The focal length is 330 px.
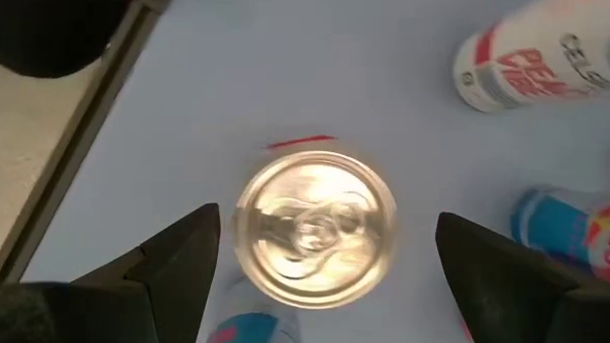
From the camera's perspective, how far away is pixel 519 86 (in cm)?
18.4

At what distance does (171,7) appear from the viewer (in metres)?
0.221

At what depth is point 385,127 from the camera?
24.1cm

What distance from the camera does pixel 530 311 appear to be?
0.071 metres

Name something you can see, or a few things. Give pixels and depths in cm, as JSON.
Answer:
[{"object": "silver-topped can", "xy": [316, 229], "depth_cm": 12.3}, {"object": "blue can", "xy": [578, 231], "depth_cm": 20.0}, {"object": "white slim can", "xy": [546, 55], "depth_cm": 15.7}]

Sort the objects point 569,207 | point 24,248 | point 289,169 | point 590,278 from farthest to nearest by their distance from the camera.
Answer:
point 24,248
point 569,207
point 289,169
point 590,278

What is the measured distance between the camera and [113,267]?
0.065 metres

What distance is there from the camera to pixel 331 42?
9.14 inches

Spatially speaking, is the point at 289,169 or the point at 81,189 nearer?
the point at 289,169

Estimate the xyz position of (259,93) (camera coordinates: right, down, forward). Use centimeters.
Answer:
(-3.2, -5.4, 23.2)

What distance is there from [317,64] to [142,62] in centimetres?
11.9

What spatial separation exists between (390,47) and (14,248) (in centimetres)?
31.9

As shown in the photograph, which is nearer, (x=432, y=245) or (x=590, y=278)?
(x=590, y=278)

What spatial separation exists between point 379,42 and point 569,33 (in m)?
0.116

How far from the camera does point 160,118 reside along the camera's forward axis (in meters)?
0.229

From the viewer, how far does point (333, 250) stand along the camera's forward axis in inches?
4.83

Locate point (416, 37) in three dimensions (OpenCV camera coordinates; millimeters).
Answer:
(78, -95, 235)

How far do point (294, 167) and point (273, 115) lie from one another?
119mm
